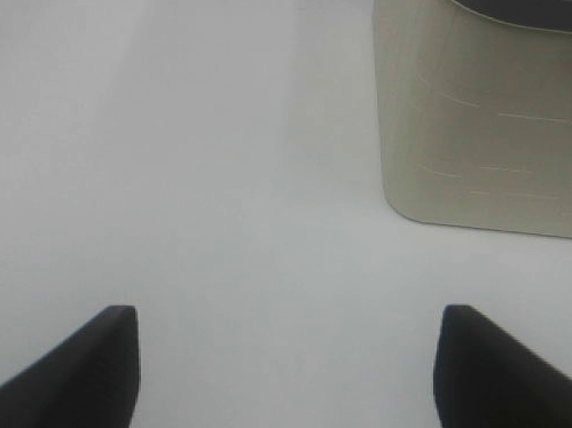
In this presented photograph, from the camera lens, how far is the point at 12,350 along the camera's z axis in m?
0.369

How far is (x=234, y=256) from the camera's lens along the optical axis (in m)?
0.428

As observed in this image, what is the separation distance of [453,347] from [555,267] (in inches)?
15.08

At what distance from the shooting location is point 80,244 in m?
0.422

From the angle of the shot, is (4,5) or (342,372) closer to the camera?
(342,372)

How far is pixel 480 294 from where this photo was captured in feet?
1.405

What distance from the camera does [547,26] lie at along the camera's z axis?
0.979ft

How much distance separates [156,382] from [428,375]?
0.177m

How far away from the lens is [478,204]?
43.8 cm

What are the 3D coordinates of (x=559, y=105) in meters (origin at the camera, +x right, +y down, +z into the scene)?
(0.165, -0.065, 0.346)

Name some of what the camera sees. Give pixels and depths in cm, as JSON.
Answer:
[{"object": "beige bin", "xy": [517, 103], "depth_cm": 34.9}]

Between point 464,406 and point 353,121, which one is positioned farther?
point 353,121

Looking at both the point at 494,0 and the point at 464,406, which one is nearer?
the point at 464,406

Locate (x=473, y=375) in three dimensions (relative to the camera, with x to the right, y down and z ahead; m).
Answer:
(0.033, 0.028, 0.102)

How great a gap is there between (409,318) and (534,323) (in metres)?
0.091

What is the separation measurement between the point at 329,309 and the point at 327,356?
35 mm

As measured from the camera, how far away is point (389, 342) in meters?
0.397

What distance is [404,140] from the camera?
418mm
